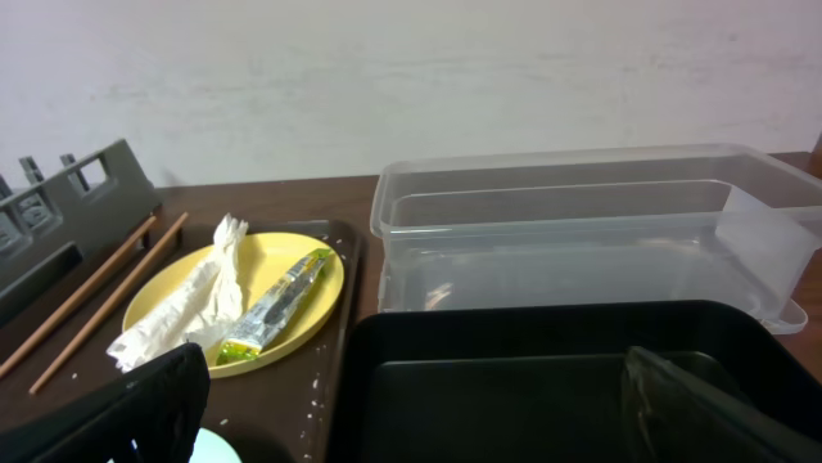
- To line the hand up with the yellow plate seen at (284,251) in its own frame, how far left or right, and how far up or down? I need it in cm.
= left 12.6, down 12.3
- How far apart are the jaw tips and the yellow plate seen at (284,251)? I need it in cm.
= 34.8
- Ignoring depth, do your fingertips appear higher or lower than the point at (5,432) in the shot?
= Higher
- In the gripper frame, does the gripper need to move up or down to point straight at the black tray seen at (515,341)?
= down
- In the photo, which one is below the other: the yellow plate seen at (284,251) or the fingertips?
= The fingertips
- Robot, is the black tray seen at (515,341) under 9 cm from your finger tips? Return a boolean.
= False
